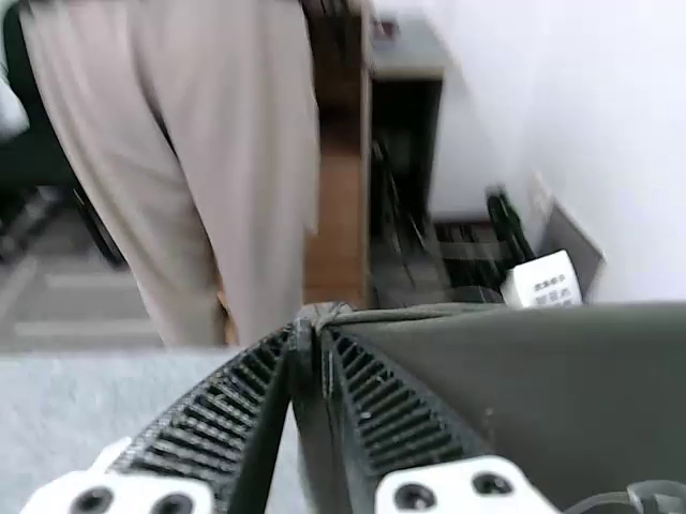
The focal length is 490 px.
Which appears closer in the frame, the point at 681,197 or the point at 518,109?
the point at 681,197

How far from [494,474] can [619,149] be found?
3.622 feet

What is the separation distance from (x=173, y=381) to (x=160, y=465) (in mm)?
514

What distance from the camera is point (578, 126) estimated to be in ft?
3.695

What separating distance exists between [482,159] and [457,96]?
23.6 cm

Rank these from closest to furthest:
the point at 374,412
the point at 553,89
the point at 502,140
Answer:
the point at 374,412
the point at 553,89
the point at 502,140

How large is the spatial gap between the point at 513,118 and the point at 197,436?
59.57 inches

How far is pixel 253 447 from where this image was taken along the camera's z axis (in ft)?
0.288

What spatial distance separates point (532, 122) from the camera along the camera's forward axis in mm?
1321

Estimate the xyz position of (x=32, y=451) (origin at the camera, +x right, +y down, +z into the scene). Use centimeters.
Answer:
(-30.5, 20.6, 50.2)

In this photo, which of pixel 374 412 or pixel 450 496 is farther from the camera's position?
pixel 374 412

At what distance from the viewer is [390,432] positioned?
88mm

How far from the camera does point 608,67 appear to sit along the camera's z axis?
99.9 cm

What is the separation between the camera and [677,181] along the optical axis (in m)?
0.850

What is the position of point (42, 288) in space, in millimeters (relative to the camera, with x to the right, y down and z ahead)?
(-1046, 136, 1784)

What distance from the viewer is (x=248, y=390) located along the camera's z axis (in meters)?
0.102

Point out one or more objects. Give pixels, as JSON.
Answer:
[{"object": "wooden cabinet", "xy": [338, 193]}, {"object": "dark shirt", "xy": [515, 397]}]

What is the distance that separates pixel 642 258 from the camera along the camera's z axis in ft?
3.162
